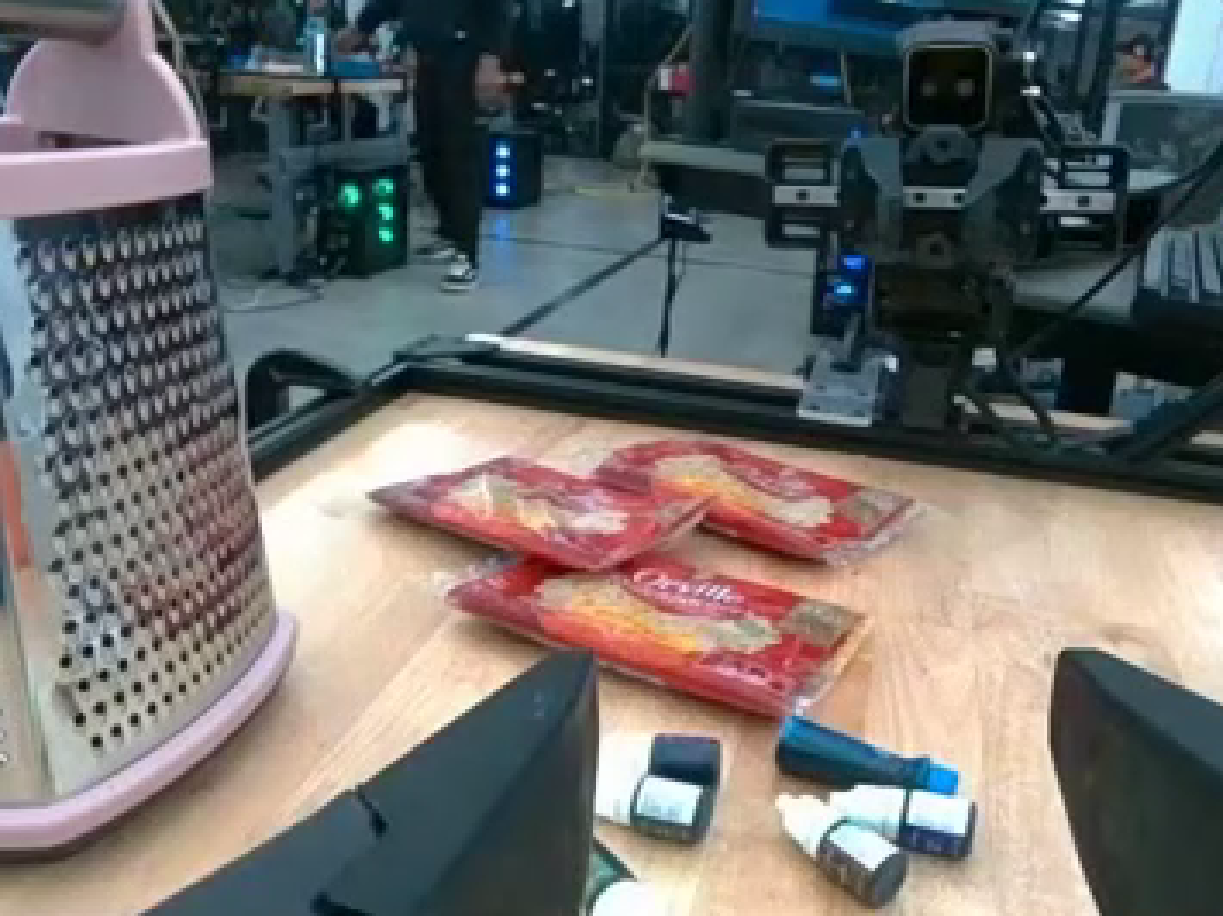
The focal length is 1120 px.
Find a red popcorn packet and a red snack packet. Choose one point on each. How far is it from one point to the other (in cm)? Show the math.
Red popcorn packet: pixel (790, 511), depth ≈ 61.7 cm
Red snack packet: pixel (528, 511), depth ≈ 56.1 cm
Gap in the image plane ≈ 13.5 cm
Depth gap = 61.7 - 56.1 = 5.6 cm
Straight-line distance = √(gap in the image plane² + depth gap²) = √(13.5² + 5.6²) = 14.6 cm
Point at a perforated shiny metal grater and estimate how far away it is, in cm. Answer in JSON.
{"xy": [39, 638], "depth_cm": 31.1}
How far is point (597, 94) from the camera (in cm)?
488.9
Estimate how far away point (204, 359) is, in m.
0.364
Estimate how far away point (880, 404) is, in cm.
78.5
